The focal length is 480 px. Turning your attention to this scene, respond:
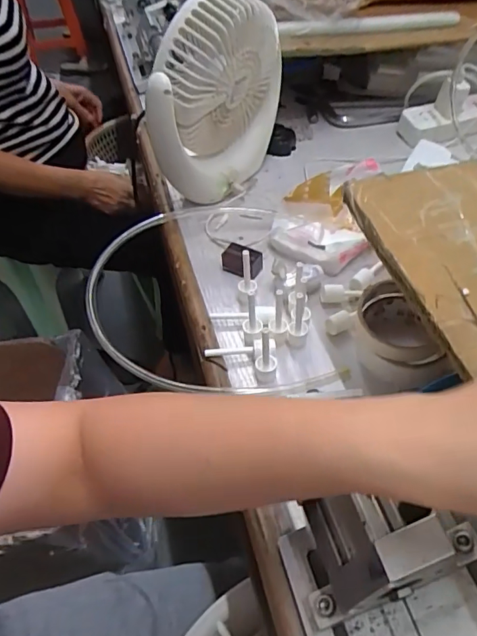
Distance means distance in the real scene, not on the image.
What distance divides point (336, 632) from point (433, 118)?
2.122ft

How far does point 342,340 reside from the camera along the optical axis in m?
0.466

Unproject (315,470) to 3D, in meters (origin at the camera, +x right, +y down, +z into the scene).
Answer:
(0.035, 0.068, 0.207)

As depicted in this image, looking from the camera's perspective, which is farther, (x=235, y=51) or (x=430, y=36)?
(x=430, y=36)

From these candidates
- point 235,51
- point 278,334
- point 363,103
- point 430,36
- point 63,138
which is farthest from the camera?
point 63,138

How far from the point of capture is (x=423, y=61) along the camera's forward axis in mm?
737

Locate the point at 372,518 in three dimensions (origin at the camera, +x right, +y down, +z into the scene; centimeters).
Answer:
(7.4, 11.1, 25.5)

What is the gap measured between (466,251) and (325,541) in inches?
8.41

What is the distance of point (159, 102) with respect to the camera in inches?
19.60

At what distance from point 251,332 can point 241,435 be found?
221mm

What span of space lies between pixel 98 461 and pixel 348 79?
2.562 ft

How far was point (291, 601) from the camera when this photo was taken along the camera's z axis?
304 mm

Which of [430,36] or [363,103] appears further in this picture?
[363,103]

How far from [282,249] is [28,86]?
58.1 centimetres

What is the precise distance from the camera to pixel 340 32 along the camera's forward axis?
2.086ft

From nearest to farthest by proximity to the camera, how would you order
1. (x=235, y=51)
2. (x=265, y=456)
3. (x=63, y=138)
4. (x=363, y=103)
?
1. (x=265, y=456)
2. (x=235, y=51)
3. (x=363, y=103)
4. (x=63, y=138)

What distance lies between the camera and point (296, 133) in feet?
2.339

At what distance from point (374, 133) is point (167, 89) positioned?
379 millimetres

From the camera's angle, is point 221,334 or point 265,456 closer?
point 265,456

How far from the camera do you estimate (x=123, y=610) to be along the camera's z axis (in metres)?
0.462

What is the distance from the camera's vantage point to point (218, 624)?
455 millimetres

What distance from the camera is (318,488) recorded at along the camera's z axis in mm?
220

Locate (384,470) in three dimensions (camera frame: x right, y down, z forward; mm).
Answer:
(60, 62, 188)
